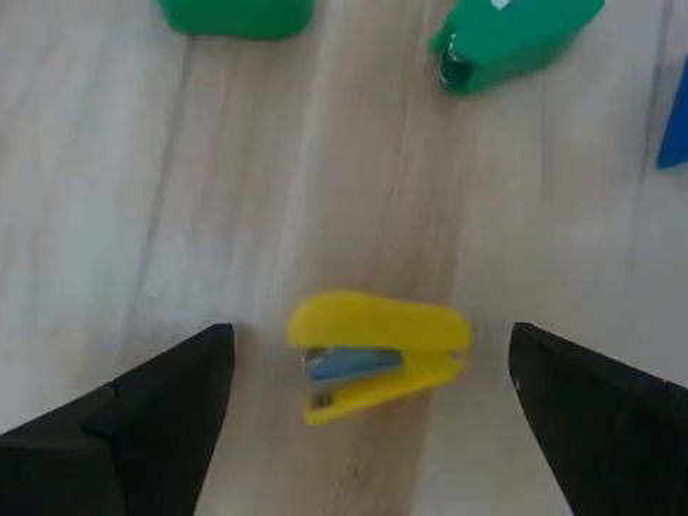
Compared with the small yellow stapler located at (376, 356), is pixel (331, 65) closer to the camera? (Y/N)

N

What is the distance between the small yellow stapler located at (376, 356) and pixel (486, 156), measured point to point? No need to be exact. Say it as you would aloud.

Fifty-nine millimetres

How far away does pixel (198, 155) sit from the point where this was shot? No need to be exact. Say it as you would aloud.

One hundred seventeen millimetres

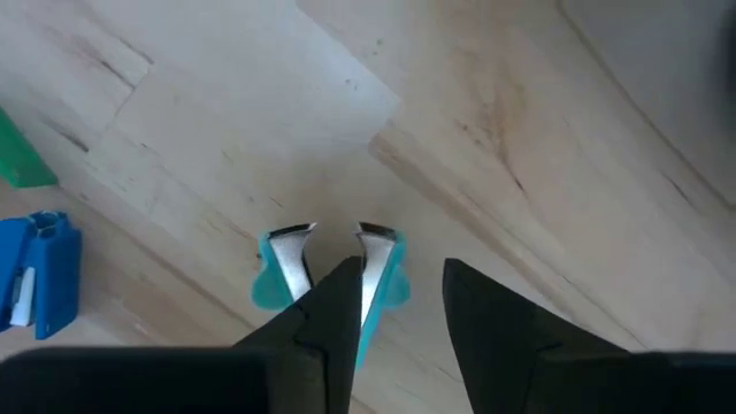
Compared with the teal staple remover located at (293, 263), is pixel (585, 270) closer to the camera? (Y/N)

N

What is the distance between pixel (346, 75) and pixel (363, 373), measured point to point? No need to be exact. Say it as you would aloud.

One hundred nine millimetres

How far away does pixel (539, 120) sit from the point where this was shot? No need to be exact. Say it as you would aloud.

One hundred thirty millimetres

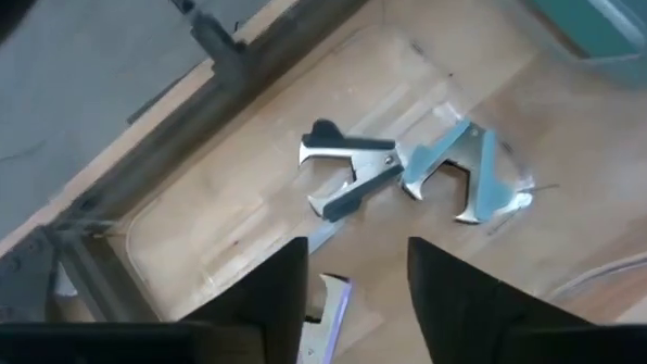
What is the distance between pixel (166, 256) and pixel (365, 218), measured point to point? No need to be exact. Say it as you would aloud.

One hundred twenty-seven millimetres

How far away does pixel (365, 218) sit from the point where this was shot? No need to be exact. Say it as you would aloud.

One hundred ninety-nine millimetres

